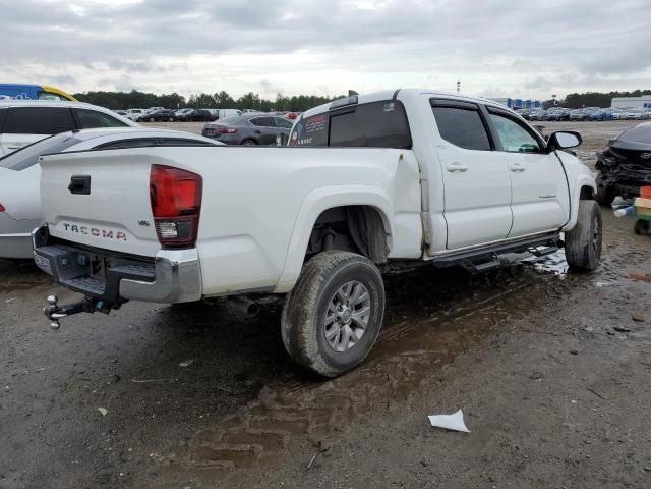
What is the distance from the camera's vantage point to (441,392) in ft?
11.0

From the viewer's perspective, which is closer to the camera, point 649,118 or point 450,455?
point 450,455

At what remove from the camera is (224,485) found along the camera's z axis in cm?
254

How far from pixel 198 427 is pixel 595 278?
4.71m

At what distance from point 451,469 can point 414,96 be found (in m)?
2.81

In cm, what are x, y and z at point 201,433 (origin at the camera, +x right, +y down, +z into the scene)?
(-70, 107, 298)

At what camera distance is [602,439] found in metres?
2.83

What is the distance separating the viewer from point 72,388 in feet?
11.6

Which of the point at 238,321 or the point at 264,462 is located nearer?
the point at 264,462

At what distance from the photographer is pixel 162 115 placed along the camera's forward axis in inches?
2319

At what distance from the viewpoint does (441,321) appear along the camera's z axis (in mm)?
4570

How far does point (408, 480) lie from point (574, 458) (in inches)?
34.4

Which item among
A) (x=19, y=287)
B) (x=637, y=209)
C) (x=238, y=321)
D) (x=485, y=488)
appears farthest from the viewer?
(x=637, y=209)

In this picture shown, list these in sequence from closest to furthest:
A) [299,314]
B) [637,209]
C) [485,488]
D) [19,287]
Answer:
[485,488], [299,314], [19,287], [637,209]

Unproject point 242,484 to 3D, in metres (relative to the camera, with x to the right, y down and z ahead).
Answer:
(-0.40, 1.16, 2.54)

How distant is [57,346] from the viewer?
4.21 m

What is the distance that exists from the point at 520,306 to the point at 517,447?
236 cm

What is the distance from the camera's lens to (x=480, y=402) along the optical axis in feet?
10.6

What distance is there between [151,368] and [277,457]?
152 cm

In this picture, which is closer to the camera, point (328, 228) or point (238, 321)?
point (328, 228)

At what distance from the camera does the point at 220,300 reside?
3.47m

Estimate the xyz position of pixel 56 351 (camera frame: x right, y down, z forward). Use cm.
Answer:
(-210, 84, 411)

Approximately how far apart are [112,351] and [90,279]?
0.96m
